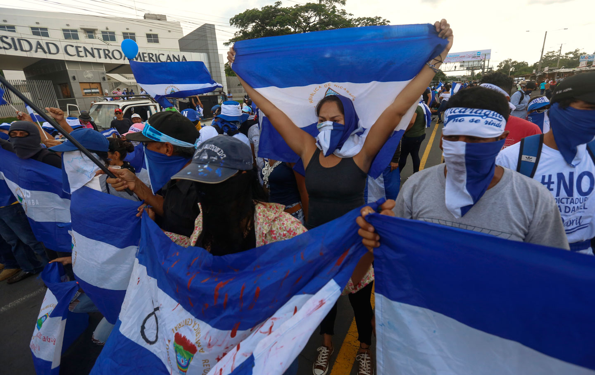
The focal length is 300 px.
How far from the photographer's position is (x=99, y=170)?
236 cm

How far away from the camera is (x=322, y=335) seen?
2510 mm

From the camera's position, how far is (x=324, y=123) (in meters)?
2.02

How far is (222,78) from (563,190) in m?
42.8

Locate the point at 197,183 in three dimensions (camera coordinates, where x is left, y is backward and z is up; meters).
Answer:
(0.51, -1.53, 0.02)

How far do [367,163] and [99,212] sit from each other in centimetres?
201

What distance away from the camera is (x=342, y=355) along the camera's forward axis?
2.56m

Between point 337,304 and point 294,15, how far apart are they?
30995 mm

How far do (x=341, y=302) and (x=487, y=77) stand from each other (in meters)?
3.37

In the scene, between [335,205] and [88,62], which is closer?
[335,205]

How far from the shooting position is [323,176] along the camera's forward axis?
2.04 metres

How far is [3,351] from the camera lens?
2.91 m

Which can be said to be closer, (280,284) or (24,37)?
(280,284)

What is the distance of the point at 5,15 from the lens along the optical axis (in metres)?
28.2

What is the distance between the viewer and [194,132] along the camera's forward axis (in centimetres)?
240

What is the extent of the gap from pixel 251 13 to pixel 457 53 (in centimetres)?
5136

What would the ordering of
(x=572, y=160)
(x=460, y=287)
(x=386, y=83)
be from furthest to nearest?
1. (x=386, y=83)
2. (x=572, y=160)
3. (x=460, y=287)

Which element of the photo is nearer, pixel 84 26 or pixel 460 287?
pixel 460 287

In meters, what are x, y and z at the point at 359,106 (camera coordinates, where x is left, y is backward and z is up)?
(-0.49, -2.32, 0.63)

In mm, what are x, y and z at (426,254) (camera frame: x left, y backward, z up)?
(-538, -1240, -281)

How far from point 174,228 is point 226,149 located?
85 centimetres

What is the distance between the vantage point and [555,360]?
1010 mm

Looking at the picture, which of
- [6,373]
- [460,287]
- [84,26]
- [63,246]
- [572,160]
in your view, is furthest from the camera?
[84,26]
